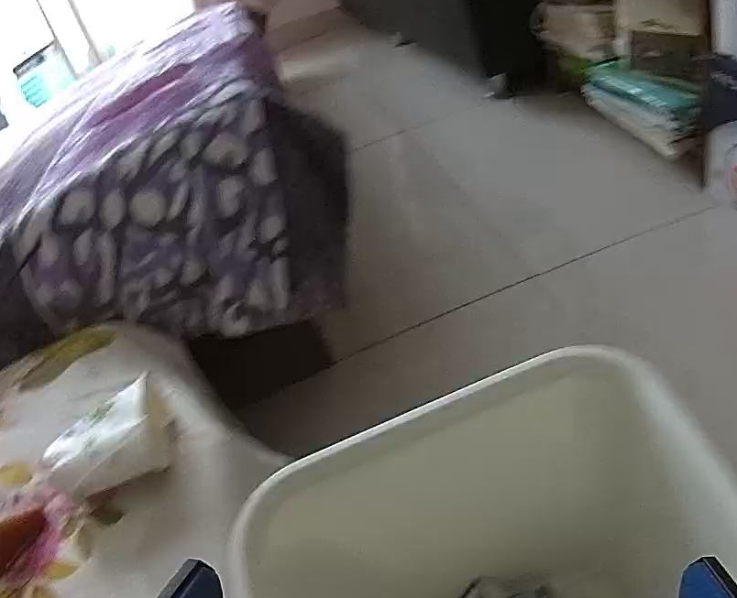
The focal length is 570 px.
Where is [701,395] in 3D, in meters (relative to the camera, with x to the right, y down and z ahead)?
(0.340, 0.088, 0.503)

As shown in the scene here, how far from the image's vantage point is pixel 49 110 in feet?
4.149

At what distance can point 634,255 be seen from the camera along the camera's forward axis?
26.99 inches

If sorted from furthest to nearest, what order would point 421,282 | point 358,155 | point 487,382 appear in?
point 358,155, point 421,282, point 487,382

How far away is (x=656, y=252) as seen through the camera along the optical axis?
2.220 feet

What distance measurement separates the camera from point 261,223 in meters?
0.516

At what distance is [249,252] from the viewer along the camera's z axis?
505 mm

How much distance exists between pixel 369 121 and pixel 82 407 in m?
1.036

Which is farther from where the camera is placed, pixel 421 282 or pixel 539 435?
pixel 421 282

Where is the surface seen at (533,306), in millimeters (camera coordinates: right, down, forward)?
(200, 6, 675)

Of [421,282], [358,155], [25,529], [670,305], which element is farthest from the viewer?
[358,155]

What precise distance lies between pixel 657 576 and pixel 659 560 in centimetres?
1.9

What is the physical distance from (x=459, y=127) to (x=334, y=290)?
66.1 cm

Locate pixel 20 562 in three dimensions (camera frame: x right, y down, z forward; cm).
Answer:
(-24.3, 15.8, 29.7)

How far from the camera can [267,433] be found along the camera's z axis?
66.5 cm

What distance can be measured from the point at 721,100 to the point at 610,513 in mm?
584

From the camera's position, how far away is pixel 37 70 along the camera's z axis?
232.3 cm

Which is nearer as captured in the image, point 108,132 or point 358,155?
point 108,132

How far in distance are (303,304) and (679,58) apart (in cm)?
63.9

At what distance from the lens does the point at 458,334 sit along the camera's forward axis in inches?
26.70

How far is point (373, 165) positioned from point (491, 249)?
40.4 centimetres

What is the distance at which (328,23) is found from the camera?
2.250 m

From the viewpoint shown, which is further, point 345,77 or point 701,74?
point 345,77
